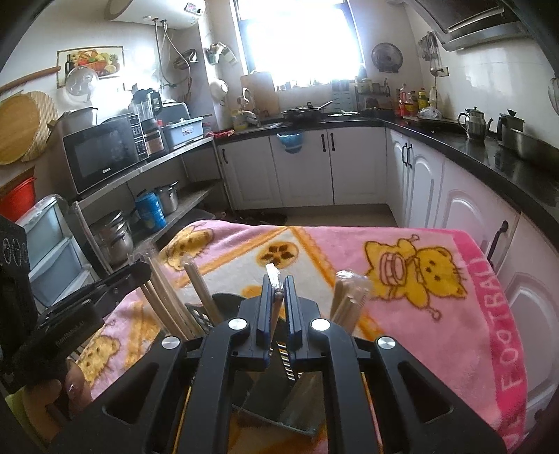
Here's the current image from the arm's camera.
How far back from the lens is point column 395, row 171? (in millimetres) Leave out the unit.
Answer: 1157
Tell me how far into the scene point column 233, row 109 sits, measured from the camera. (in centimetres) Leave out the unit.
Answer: 181.7
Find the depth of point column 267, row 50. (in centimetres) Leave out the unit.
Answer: 156.0
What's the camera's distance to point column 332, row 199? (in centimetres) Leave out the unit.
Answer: 158.4
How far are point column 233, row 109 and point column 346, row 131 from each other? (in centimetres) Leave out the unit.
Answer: 116.0
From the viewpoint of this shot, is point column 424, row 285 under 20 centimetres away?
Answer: No.
